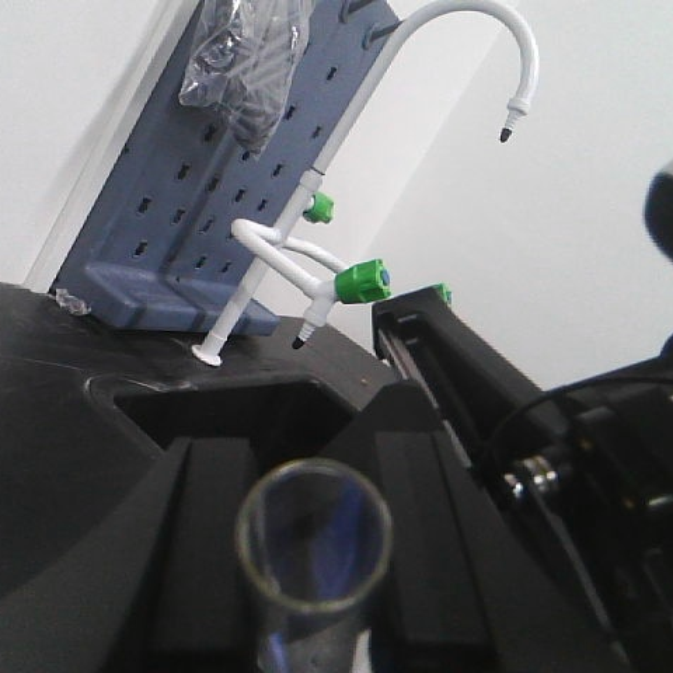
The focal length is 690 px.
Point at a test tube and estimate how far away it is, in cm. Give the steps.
Location: (313, 522)
Opposite edges: (241, 565), (387, 565)
Size in the image = 387 - 241 = 146 px
Actual size ~ 1.8 cm
Distance from the camera = focal length * actual size / size in the image = 690 * 1.8 / 146 = 8.5 cm
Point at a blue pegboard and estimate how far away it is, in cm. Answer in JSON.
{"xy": [156, 262], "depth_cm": 90.1}
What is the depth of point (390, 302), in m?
0.202
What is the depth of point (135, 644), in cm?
7.3
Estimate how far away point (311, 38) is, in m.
0.895
